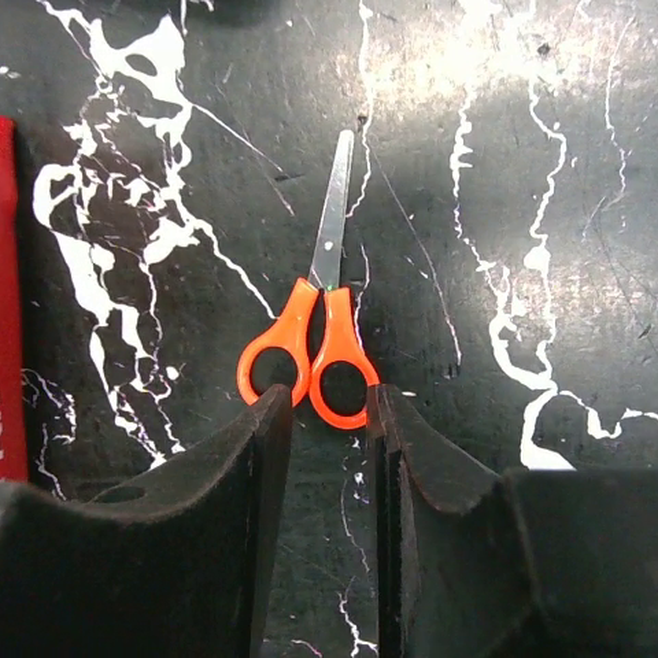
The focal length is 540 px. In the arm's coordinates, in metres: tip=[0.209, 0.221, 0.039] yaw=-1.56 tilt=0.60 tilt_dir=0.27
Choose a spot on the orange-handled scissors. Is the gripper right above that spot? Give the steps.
Orange-handled scissors: pixel (339, 326)
Where the gripper would land: (343, 364)
Gap right in the image ~ -0.001 m
Gap up in the image ~ 0.012 m
Image right, in the arm's axes = (cos(yaw), sin(yaw)) = (cos(-1.56), sin(-1.56)) = (0.011, -1.000)
Image up, in the arm's axes = (-sin(yaw), cos(yaw)) = (1.000, 0.011)
Move = gap right * image right + gap up * image up = -0.001 * (0.011, -1.000) + 0.012 * (1.000, 0.011) = (0.012, 0.001) m
Goal = tip + move = (0.209, 0.221) + (0.012, 0.001) = (0.221, 0.222) m
Length of the move = sqrt(0.012**2 + 0.001**2) = 0.012 m
Lined up (within 0.02 m)? 0.012 < 0.02, so yes
